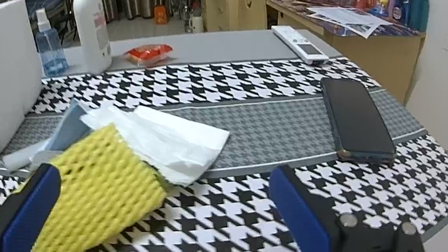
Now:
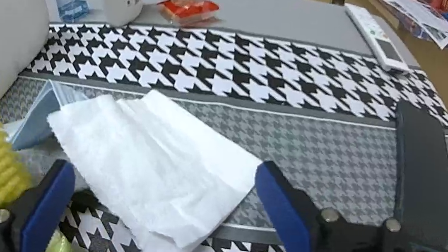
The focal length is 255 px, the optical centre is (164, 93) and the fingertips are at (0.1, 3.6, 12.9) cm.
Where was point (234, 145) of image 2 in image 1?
[206, 125]
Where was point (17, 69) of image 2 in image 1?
[23, 111]
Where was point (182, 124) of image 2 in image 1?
[165, 121]
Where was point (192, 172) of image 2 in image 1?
[181, 142]
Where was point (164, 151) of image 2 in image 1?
[160, 133]
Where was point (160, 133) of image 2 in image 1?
[154, 126]
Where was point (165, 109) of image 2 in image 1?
[152, 114]
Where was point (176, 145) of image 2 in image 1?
[165, 131]
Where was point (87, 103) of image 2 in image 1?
[103, 110]
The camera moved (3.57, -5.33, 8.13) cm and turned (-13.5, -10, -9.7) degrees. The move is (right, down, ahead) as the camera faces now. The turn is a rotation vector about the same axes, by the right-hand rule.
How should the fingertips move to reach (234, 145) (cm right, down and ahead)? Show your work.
Same point in image 1: (206, 125)
Lens distortion: small
Corrected for the turn = (206, 125) rotated by (13.5, 10, 9.7) degrees = (252, 76)
Parallax in y = 76 - 145 = -69 px
Pixels from centre = 76 - 93 = -17 px
Depth = (focal length * move down - pixels from centre * move ahead) / parallax = (255 * (-5.33) - (-17) * 8.13) / (-69) = (-1359.15 - (-138.21)) / (-69) = -1220.94 / (-69) = 17.7 cm
Right of the camera ~ 5.1 cm
Down from the camera ~ 3.8 cm
From the fingertips = (right, down, depth) - fingertips = (5.1, 3.8, 17.7) - (0.1, 3.6, 12.9) = (5.0, 0.2, 4.8) cm
Between the fingers? no
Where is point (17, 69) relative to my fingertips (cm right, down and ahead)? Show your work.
Same point in image 1: (23, 111)
Lens distortion: large, but it mostly cancels out here
Corrected for the turn = (23, 111) rotated by (13.5, 10, 9.7) degrees = (78, 32)
Parallax in x = 78 - 17 = 61 px
Pixels from centre = 78 - 164 = -86 px
Depth = (focal length * move right - pixels from centre * move ahead) / parallax = (255 * 3.57 - (-86) * 8.13) / 61 = (910.35 - (-699.18)) / 61 = 1609.53 / 61 = 26.4 cm
Right of the camera ~ -17.5 cm
Down from the camera ~ -2.8 cm
From the fingertips = (right, down, depth) - fingertips = (-17.5, -2.8, 26.4) - (0.1, 3.6, 12.9) = (-17.6, -6.4, 13.5) cm
Between the fingers? no
